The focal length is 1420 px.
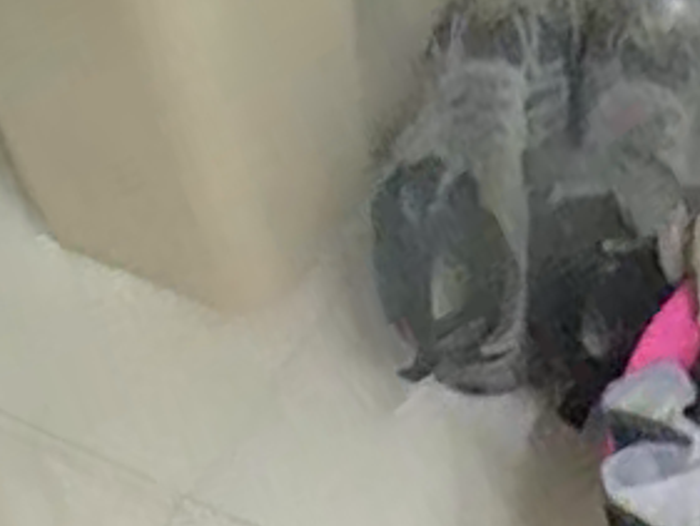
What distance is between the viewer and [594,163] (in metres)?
0.761

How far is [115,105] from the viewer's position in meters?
0.871

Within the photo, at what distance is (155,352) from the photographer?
92.8cm

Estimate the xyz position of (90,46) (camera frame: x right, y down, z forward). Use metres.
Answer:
(-0.149, -0.124, 0.835)

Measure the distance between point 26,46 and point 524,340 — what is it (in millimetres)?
345

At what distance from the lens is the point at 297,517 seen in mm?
844

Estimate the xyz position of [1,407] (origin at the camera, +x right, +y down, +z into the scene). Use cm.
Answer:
(-22.6, 9.4, 92.3)

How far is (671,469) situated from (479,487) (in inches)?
9.97

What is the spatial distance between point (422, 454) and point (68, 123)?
0.989 ft

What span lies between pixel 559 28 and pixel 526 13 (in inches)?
0.83

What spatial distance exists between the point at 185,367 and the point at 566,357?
252 mm

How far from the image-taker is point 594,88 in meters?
0.786

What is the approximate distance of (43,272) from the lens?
3.170 ft

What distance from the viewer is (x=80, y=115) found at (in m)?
0.887

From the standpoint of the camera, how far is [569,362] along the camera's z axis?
819 mm

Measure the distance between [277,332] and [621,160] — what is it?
10.76 inches

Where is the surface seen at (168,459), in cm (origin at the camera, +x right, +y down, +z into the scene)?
(-11.2, 12.2, 87.6)

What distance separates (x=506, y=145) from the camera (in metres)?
0.806
